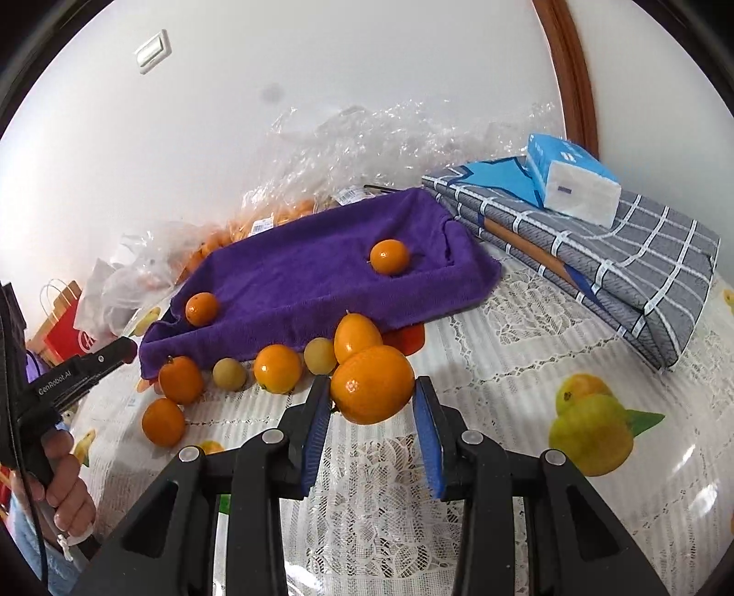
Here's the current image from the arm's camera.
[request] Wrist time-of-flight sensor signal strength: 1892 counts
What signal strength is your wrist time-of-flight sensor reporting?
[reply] My wrist time-of-flight sensor is reporting a signal strength of 1892 counts.
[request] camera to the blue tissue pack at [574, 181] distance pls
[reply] 20.4 centimetres.
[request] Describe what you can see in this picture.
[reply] A gripper holds its jaws around an orange fruit above a table with a lace-patterned cover, where more orange fruits, a purple cloth, a folded grey checked cloth, a blue and white pack and clear plastic bags are lying, while a hand holds another gripper at the left.
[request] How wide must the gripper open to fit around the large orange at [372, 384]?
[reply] 3.4 centimetres.
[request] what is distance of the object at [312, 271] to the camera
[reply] 30.4 centimetres.
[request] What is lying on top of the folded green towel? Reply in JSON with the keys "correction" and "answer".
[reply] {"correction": "The folded cloth is grey with a white check pattern, not green.", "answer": "a blue and white plastic-wrapped pack"}
